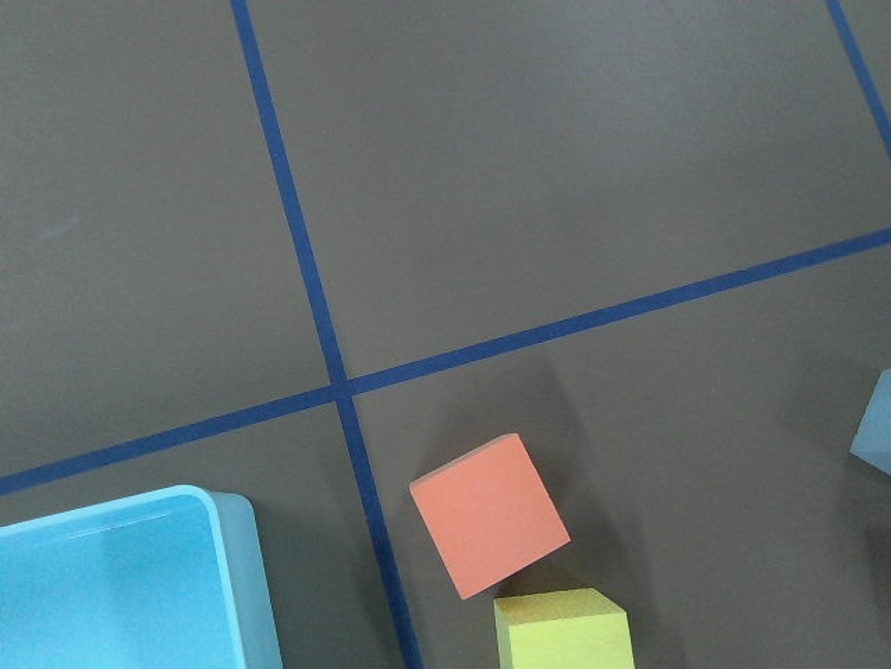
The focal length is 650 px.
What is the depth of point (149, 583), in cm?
36.5
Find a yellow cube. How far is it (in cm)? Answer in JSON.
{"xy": [571, 627], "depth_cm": 32.1}
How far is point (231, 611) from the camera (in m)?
0.28
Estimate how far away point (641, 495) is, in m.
0.39
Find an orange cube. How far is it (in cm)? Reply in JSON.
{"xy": [487, 509], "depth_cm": 32.8}
